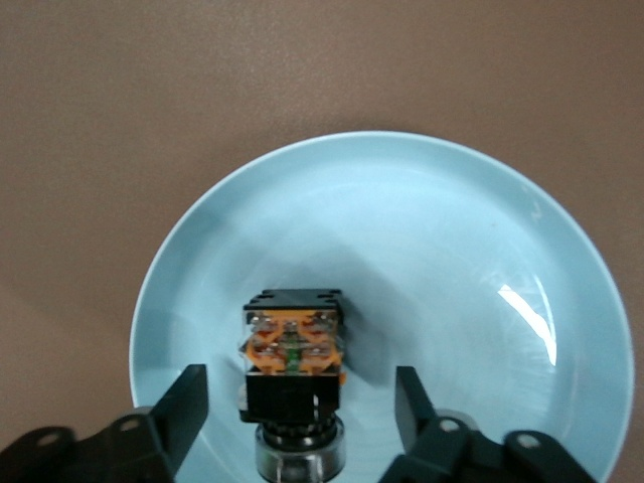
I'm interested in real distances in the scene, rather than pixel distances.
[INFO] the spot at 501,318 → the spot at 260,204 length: 0.10 metres.
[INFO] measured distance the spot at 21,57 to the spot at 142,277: 0.10 metres.
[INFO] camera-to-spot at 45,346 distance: 0.18 metres.
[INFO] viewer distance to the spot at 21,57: 0.16 metres.
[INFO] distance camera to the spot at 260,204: 0.15 metres.
